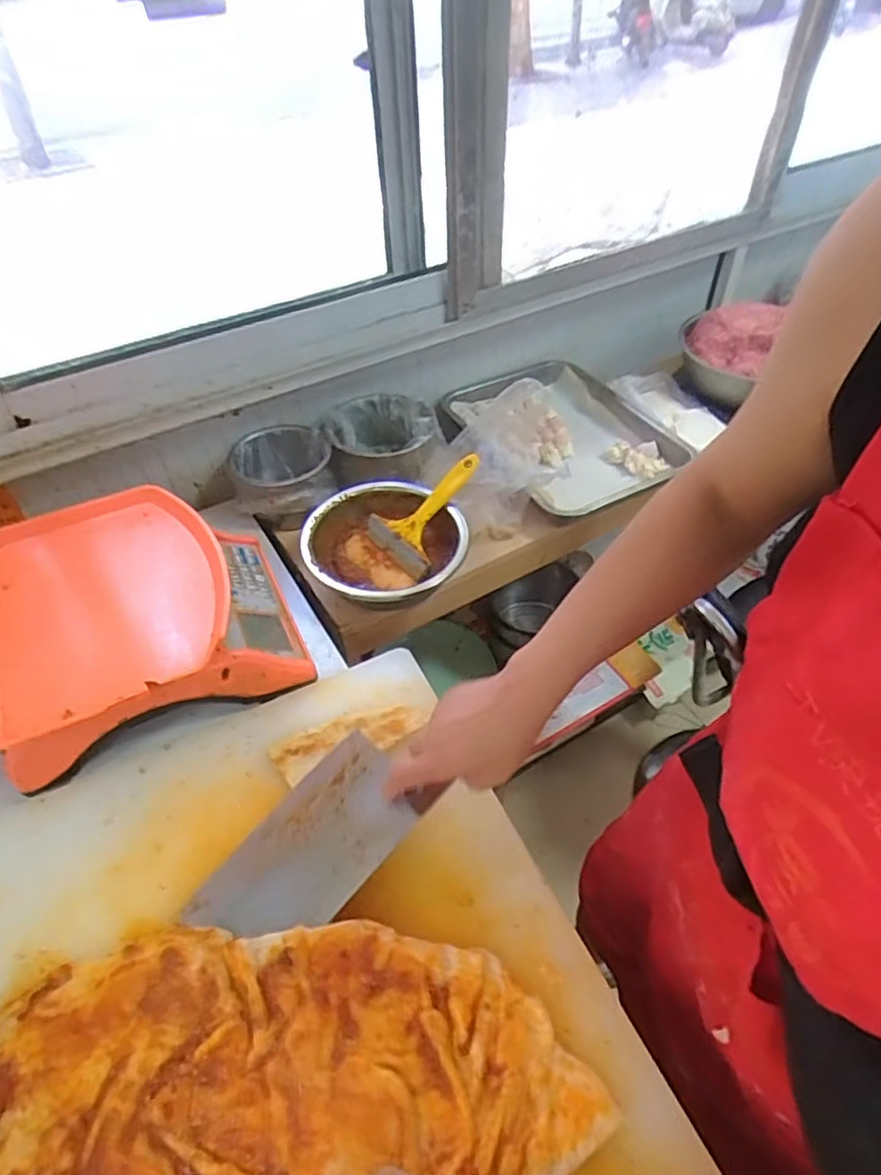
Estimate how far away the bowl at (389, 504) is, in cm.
81.2
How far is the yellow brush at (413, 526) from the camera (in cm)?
82.7
